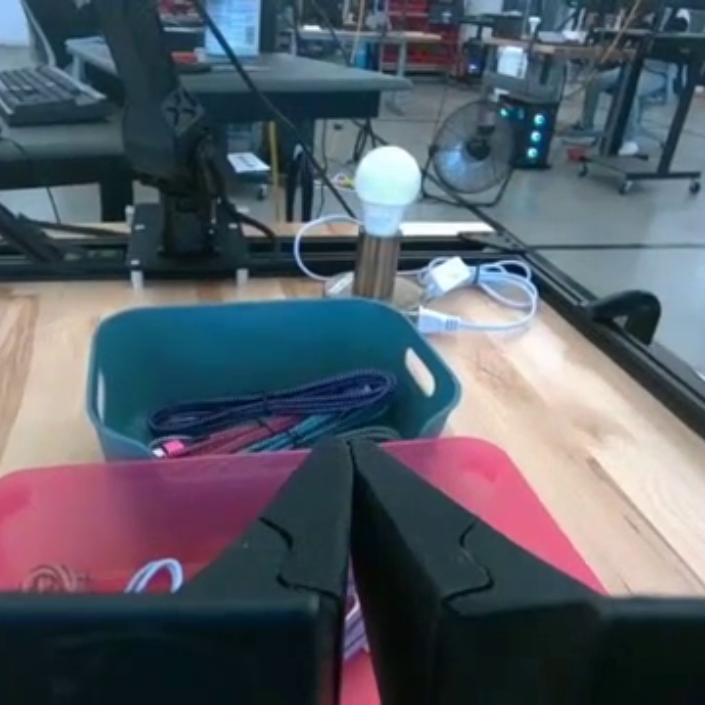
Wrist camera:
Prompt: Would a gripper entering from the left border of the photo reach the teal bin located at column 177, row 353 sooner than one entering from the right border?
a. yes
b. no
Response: a

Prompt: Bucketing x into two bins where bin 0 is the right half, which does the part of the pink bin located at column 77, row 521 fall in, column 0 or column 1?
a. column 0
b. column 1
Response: b

